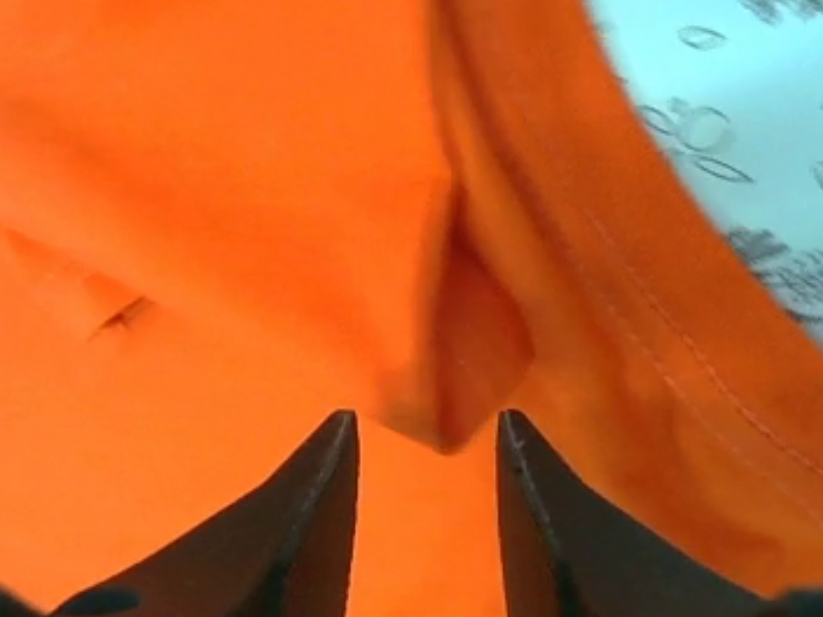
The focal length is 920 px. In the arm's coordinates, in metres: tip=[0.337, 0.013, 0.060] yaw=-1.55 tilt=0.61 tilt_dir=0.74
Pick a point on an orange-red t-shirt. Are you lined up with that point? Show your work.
Orange-red t-shirt: at (155, 101)
Where the gripper would land if lowered straight down: (518, 325)
Offset right in the picture ≈ -0.077 m
Offset up in the picture ≈ 0.041 m
Picture right, in the arm's axes = (cos(yaw), sin(yaw)) = (cos(-1.55), sin(-1.55)) = (0.021, -1.000)
Picture up, in the arm's axes = (-sin(yaw), cos(yaw)) = (1.000, 0.021)
Move = offset right * picture right + offset up * picture up = -0.077 * (0.021, -1.000) + 0.041 * (1.000, 0.021) = (0.039, 0.078) m
Goal = tip + move = (0.337, 0.013) + (0.039, 0.078) = (0.376, 0.091) m
Length of the move = sqrt(0.039^2 + 0.078^2) = 0.087 m
Lined up (within 0.02 m)? 0.087 >= 0.02, so no
